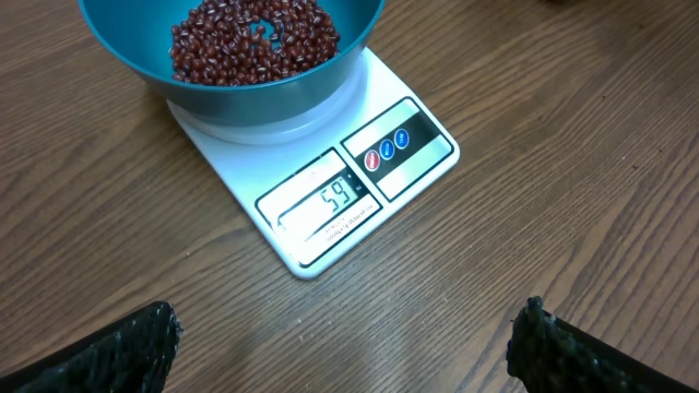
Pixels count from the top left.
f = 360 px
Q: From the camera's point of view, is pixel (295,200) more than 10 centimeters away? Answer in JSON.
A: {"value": true}
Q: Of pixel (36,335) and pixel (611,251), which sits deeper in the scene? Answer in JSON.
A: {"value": "pixel (611,251)"}
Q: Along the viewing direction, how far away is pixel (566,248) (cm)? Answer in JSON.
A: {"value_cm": 25.6}
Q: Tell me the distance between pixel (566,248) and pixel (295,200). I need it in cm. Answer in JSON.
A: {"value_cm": 19.8}
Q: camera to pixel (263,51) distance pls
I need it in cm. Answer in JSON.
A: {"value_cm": 24.5}
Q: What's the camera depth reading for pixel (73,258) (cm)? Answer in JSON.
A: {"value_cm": 23.1}
